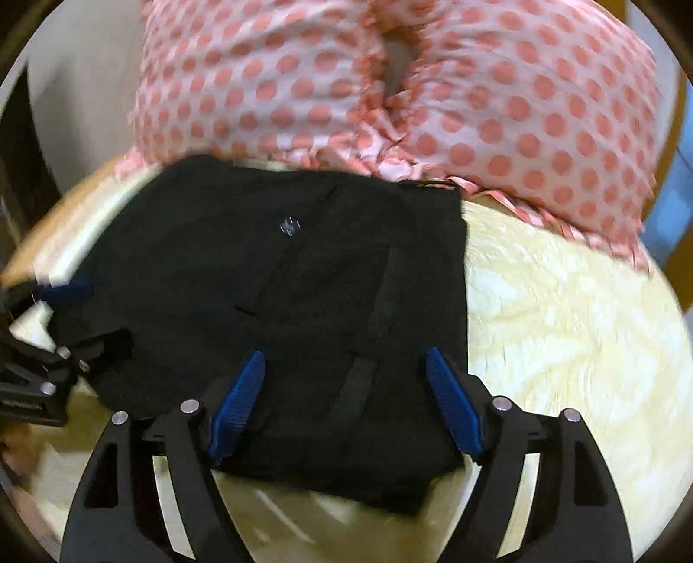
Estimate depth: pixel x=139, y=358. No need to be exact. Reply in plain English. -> 12 centimetres from the camera.
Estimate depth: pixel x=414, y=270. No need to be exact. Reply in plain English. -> 15 centimetres from the camera.
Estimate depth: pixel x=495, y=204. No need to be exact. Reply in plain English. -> 26 centimetres from the camera.
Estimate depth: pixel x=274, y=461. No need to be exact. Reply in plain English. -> 8 centimetres from the camera.
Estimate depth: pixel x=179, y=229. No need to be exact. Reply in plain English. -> 19 centimetres from the camera.
